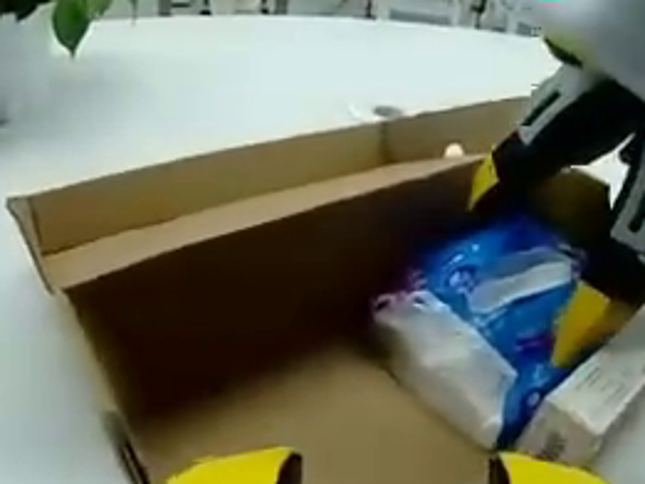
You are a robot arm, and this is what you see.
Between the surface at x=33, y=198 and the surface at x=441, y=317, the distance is 25.6 centimeters.
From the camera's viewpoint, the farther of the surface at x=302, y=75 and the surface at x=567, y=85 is the surface at x=302, y=75.
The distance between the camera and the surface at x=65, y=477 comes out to 20.5 centimeters.
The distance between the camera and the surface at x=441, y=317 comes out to 25.1 centimeters.
